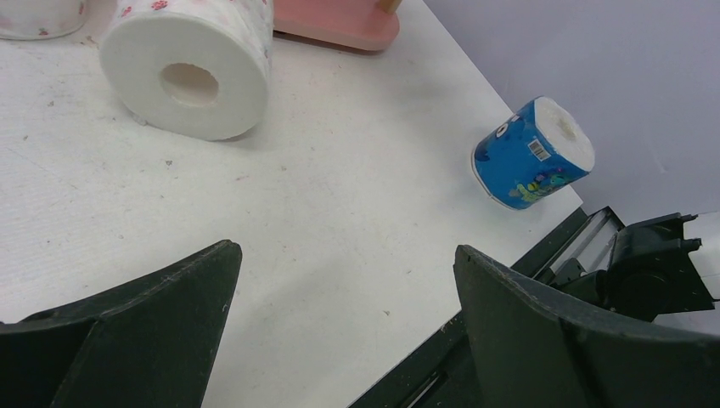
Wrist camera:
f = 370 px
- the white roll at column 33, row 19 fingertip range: 0.299 m
